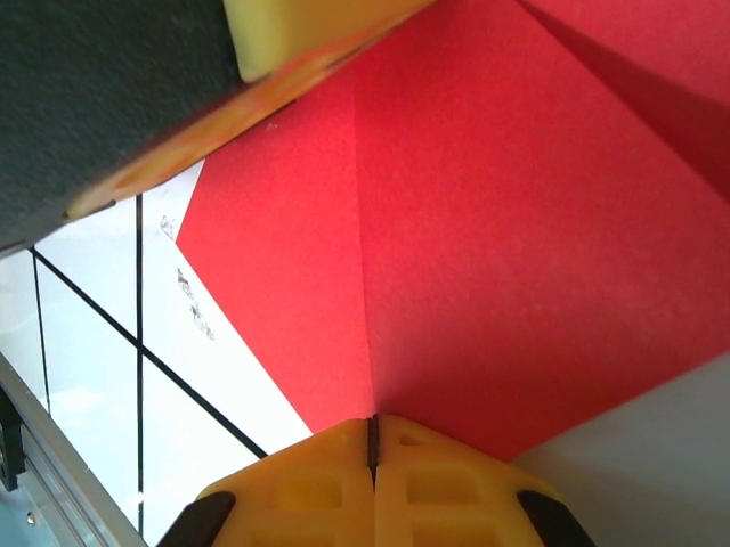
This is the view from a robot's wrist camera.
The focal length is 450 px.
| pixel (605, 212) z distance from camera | 0.06 m. |
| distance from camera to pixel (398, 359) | 0.09 m. |
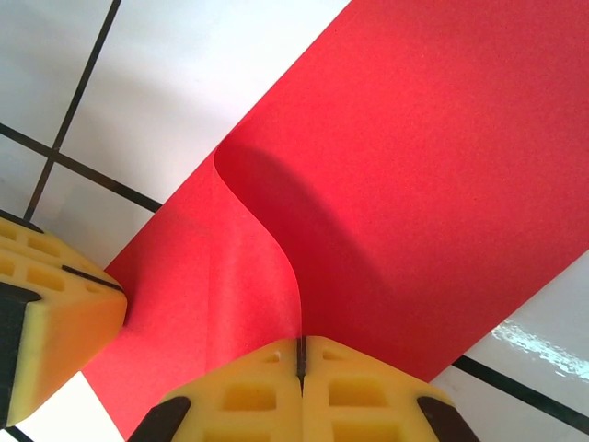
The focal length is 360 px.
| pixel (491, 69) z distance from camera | 0.10 m. |
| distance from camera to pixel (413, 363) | 0.10 m. |
